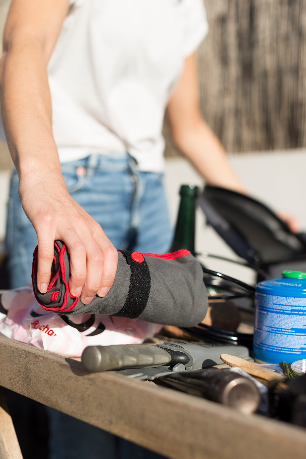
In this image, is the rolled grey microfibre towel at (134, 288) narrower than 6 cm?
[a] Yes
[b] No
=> [b]
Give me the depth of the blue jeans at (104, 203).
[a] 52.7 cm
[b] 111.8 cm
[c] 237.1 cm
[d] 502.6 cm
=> [b]
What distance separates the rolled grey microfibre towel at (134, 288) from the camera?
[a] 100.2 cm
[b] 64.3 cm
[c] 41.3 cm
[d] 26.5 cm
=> [b]
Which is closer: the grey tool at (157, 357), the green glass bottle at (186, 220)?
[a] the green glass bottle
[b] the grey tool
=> [b]
